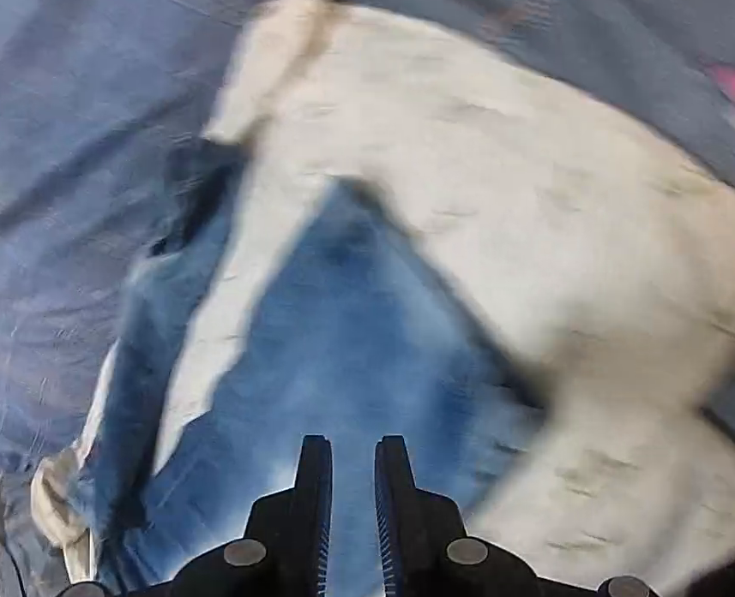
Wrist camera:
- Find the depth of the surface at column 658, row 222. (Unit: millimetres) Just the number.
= 148
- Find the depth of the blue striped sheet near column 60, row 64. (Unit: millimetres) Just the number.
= 451
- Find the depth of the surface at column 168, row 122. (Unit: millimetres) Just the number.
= 496
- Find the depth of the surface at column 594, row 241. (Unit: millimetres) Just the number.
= 163
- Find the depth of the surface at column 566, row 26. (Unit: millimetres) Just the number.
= 184
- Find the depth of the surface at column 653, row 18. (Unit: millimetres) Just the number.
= 155
